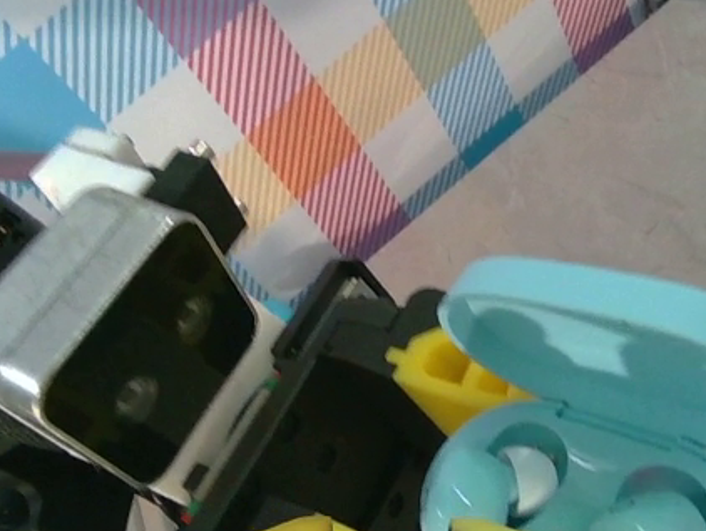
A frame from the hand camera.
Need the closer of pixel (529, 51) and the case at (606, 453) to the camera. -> The case at (606, 453).
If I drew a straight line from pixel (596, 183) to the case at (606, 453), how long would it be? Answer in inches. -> Around 19.8 inches.
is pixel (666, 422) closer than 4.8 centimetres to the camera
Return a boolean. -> False
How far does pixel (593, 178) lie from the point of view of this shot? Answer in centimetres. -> Around 58.3 centimetres.
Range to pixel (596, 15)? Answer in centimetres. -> Around 74.9 centimetres.
